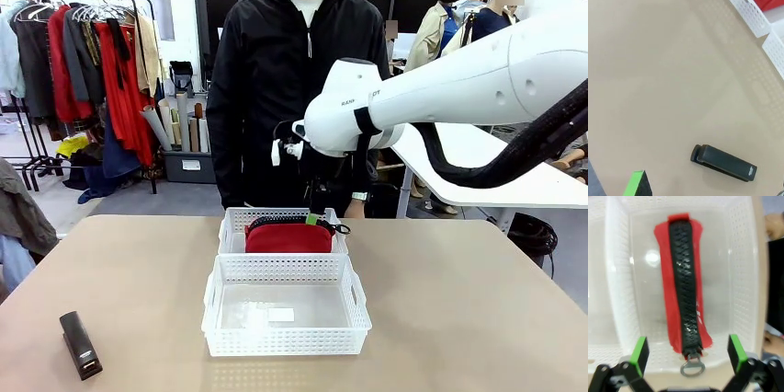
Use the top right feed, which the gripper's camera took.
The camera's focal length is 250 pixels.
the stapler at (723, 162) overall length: 0.122 m.
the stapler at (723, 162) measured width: 0.034 m.
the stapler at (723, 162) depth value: 0.411 m.
